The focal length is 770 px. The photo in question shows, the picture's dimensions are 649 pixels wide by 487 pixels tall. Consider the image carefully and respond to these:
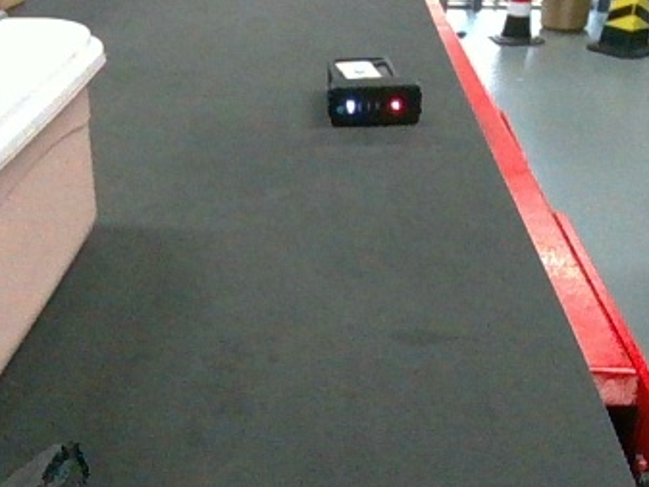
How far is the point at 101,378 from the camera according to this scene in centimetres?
45.5

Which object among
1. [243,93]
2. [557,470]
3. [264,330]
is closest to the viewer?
[557,470]

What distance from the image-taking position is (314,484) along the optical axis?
1.256 feet

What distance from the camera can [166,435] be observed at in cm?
41.1

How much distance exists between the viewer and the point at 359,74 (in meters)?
0.89

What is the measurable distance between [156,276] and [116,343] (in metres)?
0.09

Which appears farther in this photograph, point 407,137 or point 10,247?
point 407,137

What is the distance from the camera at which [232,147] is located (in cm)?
79.4

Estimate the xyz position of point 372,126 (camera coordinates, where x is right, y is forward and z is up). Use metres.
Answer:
(0.052, 0.851, 0.127)

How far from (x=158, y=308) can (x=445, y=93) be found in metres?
0.55

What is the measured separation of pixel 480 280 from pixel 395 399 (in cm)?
15.3

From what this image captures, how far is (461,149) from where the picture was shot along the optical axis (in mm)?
788

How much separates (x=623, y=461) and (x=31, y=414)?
32.1 centimetres

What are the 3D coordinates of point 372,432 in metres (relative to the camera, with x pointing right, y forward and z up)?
(0.026, 0.415, -0.104)

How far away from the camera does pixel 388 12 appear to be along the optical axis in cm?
134.8

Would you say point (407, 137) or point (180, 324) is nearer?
point (180, 324)

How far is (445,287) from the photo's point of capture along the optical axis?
21.62 inches

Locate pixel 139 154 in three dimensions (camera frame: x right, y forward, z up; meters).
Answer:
(-0.185, 0.777, 0.088)

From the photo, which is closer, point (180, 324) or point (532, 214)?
point (180, 324)

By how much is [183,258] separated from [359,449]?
0.795ft

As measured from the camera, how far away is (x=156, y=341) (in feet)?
1.60

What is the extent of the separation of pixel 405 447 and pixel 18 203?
0.26 metres

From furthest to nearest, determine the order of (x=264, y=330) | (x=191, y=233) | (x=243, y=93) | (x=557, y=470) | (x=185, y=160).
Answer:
(x=243, y=93)
(x=185, y=160)
(x=191, y=233)
(x=264, y=330)
(x=557, y=470)
